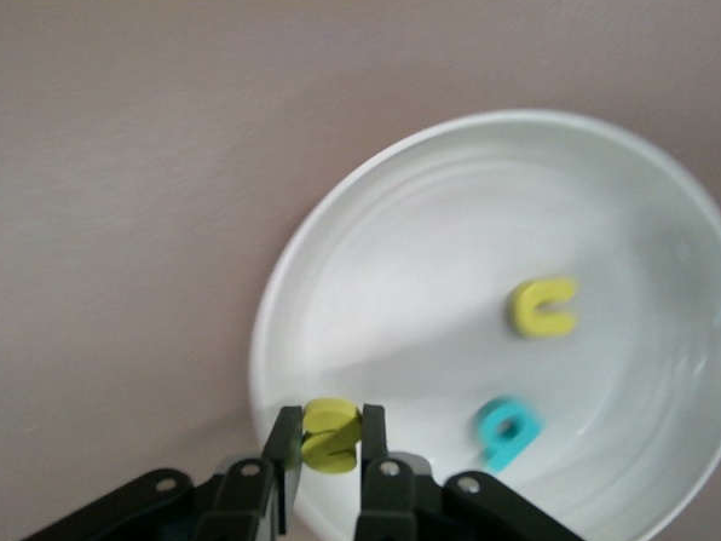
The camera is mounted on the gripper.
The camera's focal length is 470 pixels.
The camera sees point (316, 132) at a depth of 189 mm.
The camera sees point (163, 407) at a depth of 206 mm.
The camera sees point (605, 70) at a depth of 191 mm.
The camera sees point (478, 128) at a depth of 170 mm.
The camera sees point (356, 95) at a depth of 188 mm.
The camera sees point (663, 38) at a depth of 189 mm.
